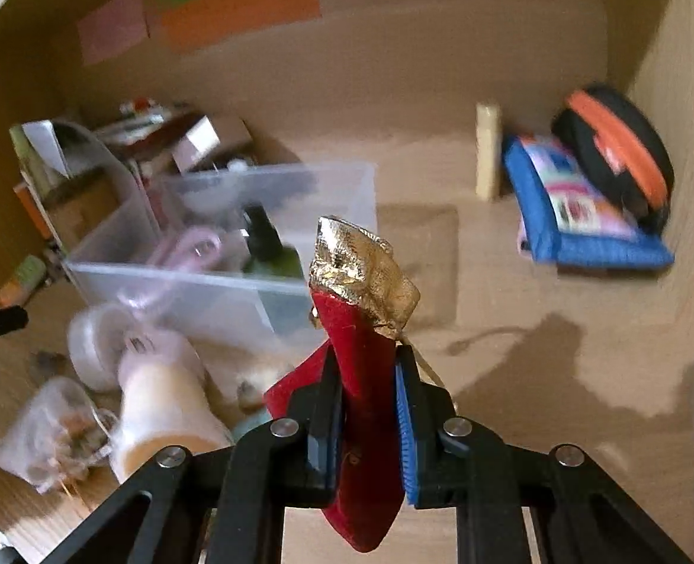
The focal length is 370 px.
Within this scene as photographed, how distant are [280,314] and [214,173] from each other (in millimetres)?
207

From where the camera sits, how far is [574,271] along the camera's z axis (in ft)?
0.867

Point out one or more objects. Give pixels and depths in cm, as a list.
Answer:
- blue pouch (578, 211): 22.8 cm
- red velvet pouch (365, 348): 9.4 cm

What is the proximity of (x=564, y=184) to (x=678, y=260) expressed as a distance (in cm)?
11.6

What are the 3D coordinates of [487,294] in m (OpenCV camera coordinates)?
(0.106, 0.010, 0.265)

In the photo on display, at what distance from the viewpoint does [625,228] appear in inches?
8.52

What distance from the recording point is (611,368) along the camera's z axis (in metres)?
0.189

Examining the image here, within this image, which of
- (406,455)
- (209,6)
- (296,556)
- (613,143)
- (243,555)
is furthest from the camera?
(209,6)

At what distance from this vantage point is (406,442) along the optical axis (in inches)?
2.96

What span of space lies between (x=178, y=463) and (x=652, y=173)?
30.8 cm

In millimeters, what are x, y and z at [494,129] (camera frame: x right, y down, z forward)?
(142, -147, 311)

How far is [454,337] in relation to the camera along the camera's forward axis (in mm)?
239

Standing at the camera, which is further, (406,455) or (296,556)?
(296,556)

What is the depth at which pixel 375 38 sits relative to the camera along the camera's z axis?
32.4 cm

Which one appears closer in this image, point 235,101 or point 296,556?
point 296,556

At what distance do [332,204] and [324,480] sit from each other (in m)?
0.294

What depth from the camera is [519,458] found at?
0.222 ft

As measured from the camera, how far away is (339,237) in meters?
0.098
